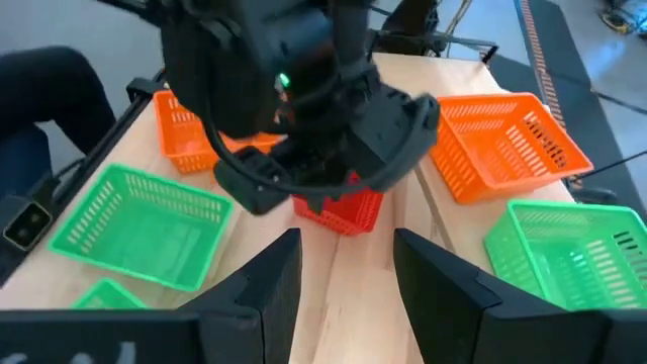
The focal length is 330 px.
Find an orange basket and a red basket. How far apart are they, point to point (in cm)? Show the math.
Orange basket: at (503, 152), depth ≈ 40.7 cm
Red basket: at (338, 217), depth ≈ 42.3 cm
Difference across the image ≈ 22.3 cm
Depth difference = 42.3 - 40.7 = 1.6 cm
Distance = sqrt(difference across the image^2 + depth difference^2) = sqrt(22.3^2 + 1.6^2) = 22.4 cm
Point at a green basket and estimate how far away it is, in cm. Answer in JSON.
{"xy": [567, 248], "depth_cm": 35.2}
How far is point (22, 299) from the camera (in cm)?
33.1
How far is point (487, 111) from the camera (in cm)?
38.1
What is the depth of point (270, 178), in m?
0.216
